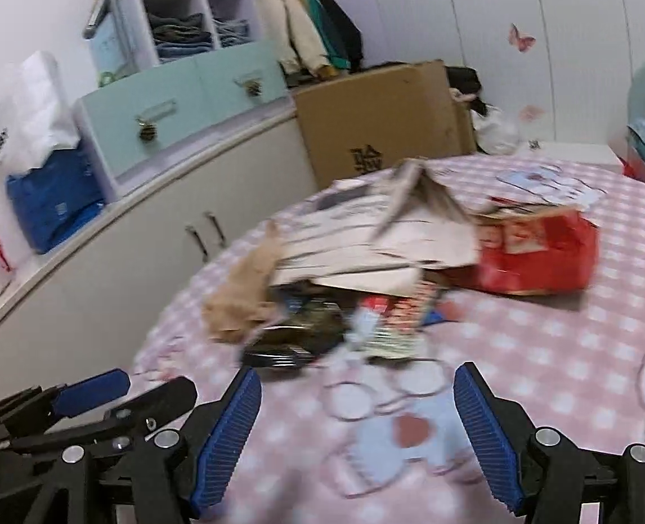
Operator: From the camera, how far is the spot at (295, 472)?
Robot: Approximately 6.0in
Operator: Find the distance between the spot at (336, 42) and the camera.
Robot: Approximately 45.7in
Operator: Next: the spot at (397, 146) or the spot at (441, 348), which is closer to the camera?
Robot: The spot at (441, 348)
Operator: depth from camera for the spot at (110, 80)
Robot: Approximately 33.1in
Operator: In this picture, how far from the camera is the spot at (380, 90)?
Robot: Approximately 36.4in
Operator: Where along the depth axis is the spot at (604, 40), counting from the camera?
Robot: Approximately 34.6in
Operator: The spot at (397, 146) to the spot at (380, 90), how far?
Robot: Approximately 7.1in
Operator: Find the real distance, not the image one, between the spot at (295, 472) and the spot at (110, 80).
Robot: Approximately 46.4in
